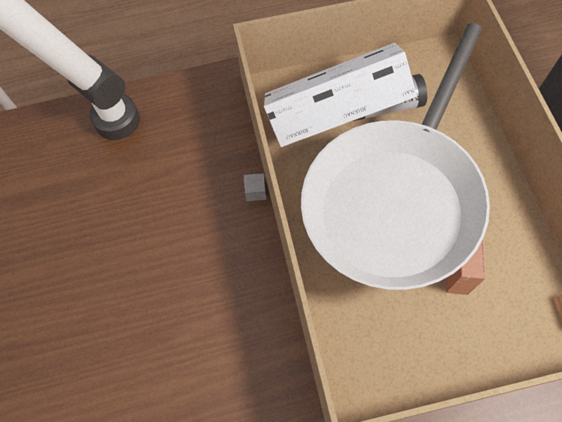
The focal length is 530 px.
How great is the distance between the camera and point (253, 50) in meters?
0.87

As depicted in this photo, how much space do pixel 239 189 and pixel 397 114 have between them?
0.961 feet

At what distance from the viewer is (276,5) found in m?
1.90

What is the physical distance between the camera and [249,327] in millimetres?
740

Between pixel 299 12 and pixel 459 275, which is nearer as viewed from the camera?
pixel 459 275

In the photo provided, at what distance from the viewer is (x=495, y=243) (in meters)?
0.78

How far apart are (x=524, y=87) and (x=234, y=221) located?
1.551 ft

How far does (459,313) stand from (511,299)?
0.257ft

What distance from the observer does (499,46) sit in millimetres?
814

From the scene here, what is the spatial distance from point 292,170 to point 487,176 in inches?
12.00

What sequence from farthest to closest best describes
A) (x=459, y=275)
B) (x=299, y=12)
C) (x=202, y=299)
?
1. (x=299, y=12)
2. (x=202, y=299)
3. (x=459, y=275)

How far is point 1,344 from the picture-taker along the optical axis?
740mm

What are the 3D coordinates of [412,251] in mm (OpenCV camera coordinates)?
(174, 53, 697)

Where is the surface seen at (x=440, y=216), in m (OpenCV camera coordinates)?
(0.216, 0.007, 0.711)

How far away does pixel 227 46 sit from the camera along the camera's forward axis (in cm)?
182.5

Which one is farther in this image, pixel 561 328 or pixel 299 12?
pixel 299 12

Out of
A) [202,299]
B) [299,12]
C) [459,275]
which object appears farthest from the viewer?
[299,12]

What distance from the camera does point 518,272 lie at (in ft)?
2.49

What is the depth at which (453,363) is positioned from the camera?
2.326ft

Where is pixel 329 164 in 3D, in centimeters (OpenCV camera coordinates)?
(6.9, -6.5, 73.9)

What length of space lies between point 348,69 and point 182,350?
0.46 meters

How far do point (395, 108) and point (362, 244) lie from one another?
26.1cm
